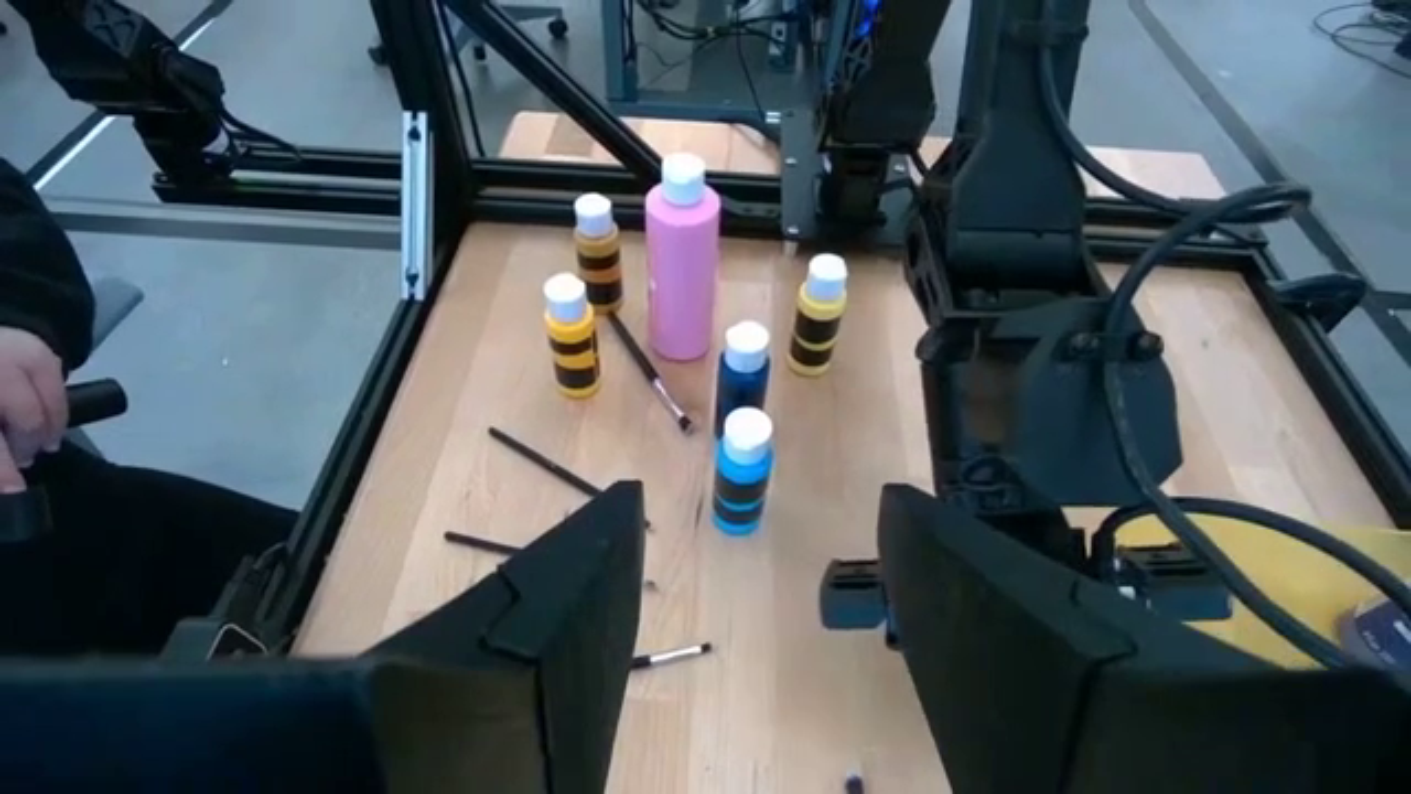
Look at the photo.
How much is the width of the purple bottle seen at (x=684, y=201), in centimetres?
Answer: Approximately 4.8 cm.
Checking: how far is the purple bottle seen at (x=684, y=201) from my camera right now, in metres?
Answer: Approximately 0.460 m.
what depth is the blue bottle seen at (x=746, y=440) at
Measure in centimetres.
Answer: Approximately 40.2 cm.
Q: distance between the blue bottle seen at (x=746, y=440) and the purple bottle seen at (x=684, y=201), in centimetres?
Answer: Approximately 16.4 cm.
